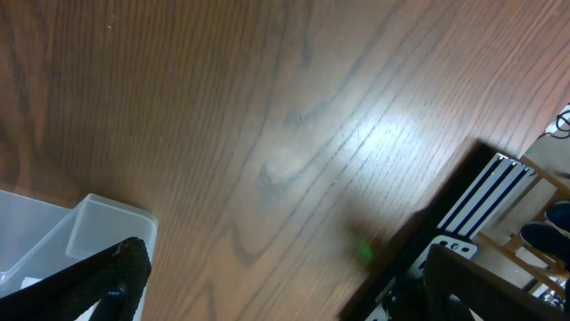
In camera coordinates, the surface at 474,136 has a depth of 29.4 cm.
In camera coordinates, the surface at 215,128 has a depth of 25.3 cm.
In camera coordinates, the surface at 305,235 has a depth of 32.4 cm.
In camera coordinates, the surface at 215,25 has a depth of 21.6 cm.
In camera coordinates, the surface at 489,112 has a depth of 28.3 cm.
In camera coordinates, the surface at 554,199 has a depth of 113.7 cm.
